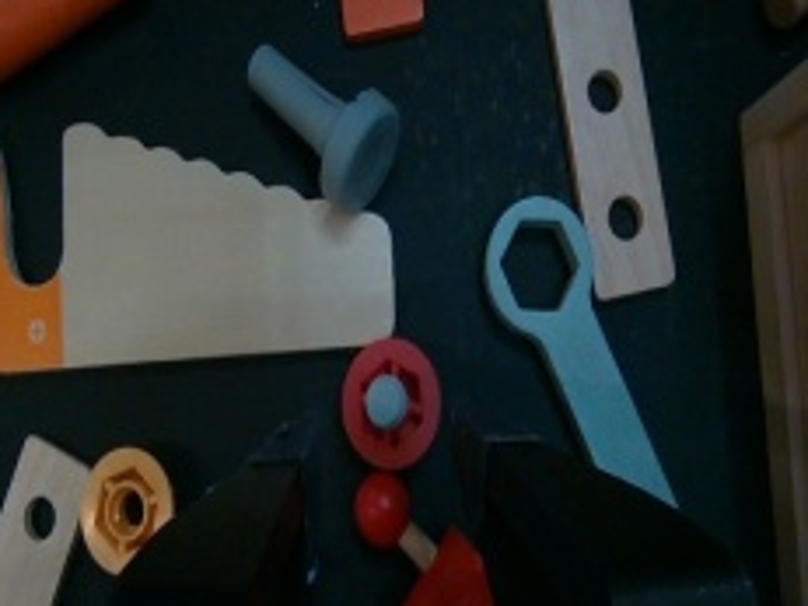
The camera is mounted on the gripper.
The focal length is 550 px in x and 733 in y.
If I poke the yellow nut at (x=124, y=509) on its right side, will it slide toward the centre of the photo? no
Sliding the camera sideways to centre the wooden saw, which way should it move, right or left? left
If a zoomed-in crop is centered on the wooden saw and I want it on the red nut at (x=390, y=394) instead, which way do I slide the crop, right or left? right
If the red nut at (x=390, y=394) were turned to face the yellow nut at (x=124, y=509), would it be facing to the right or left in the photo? left
